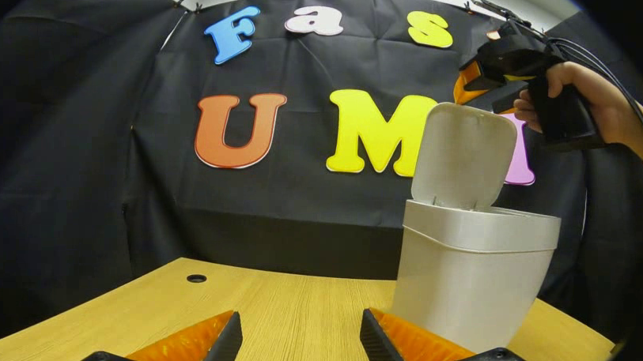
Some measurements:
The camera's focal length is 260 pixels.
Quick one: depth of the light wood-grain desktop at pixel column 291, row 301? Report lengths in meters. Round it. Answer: Maybe 0.48 meters.
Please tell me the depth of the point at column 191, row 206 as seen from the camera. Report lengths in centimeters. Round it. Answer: Roughly 69 centimeters.
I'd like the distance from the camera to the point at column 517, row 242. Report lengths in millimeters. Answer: I'd estimate 204 millimeters.
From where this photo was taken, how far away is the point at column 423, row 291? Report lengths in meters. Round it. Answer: 0.27 meters.
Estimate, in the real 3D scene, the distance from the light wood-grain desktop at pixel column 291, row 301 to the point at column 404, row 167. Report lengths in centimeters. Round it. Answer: About 54 centimeters.
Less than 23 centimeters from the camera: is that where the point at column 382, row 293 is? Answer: No
